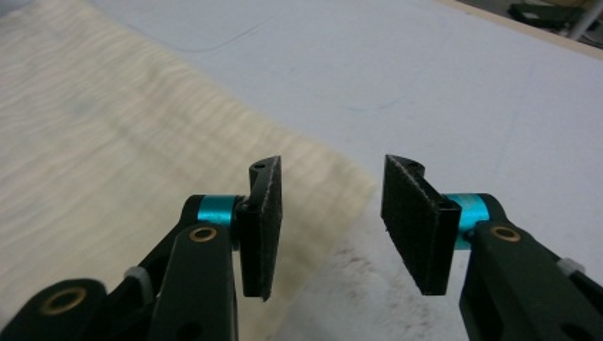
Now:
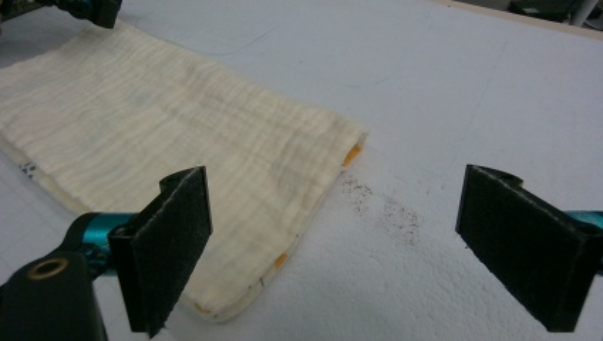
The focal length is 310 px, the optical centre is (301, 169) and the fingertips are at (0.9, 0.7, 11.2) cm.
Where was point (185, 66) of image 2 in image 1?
[148, 65]
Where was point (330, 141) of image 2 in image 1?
[331, 199]
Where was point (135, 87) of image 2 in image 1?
[78, 89]
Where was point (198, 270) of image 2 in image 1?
out of view
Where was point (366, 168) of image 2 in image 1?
[366, 231]
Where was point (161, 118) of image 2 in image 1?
[104, 138]
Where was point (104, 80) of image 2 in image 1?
[39, 74]
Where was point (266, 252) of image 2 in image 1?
out of view
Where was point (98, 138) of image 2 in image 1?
[11, 161]
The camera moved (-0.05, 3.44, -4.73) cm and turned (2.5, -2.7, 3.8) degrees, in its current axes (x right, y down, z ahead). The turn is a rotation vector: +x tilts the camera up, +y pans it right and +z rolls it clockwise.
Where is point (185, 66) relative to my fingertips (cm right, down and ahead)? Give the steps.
In image 1: (148, 65)
Lens distortion: small
Corrected for the turn = (148, 65) rotated by (-2.5, 2.7, -3.8) degrees = (162, 91)
Parallax in y = 91 - 66 = 25 px
Pixels from centre = 91 - 169 = -78 px
Depth = (focal length * move down - pixels from centre * move ahead) / parallax = (310 * 3.44 - (-78) * (-4.73)) / 25 = (1066.4 - 368.94) / 25 = 697.46 / 25 = 27.9 cm
Right of the camera: about -10.5 cm
Down from the camera: about -9.5 cm
Offset = (right, down, depth) - fingertips = (-10.5, -9.5, 27.9) - (0.9, 0.7, 11.2) = (-11.4, -10.2, 16.7) cm
Is that point where the fingertips would close? no
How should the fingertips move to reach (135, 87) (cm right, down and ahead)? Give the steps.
In image 1: (78, 89)
Lens distortion: small
Corrected for the turn = (78, 89) rotated by (-2.5, 2.7, -3.8) degrees = (97, 119)
Parallax in x = 97 - 135 = -38 px
Pixels from centre = 97 - 301 = -204 px
Depth = (focal length * move right - pixels from centre * move ahead) / parallax = (310 * (-0.05) - (-204) * (-4.73)) / (-38) = (-15.5 - 964.92) / (-38) = -980.42 / (-38) = 25.8 cm
Right of the camera = (x - centre x) * depth / focal length = (135 - 301) * 25.8 / 310 = -13.8 cm
Down from the camera = (y - centre y) * depth / focal length = (87 - 169) * 25.8 / 310 = -6.8 cm
Offset = (right, down, depth) - fingertips = (-13.8, -6.8, 25.8) - (0.9, 0.7, 11.2) = (-14.7, -7.5, 14.6) cm
Is that point where the fingertips would close? no
